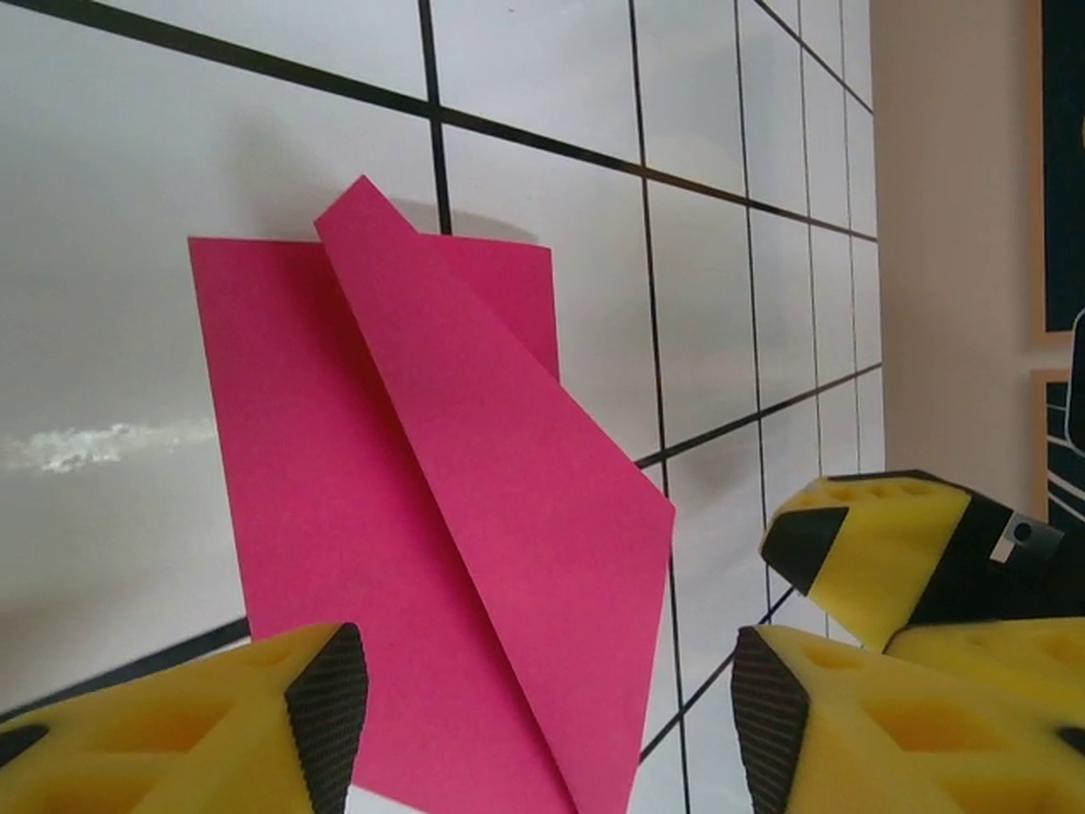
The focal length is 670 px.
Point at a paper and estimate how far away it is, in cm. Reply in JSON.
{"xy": [428, 496], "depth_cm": 15.2}
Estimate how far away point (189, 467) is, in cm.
11.0
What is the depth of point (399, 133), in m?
0.146
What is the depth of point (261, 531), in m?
0.121
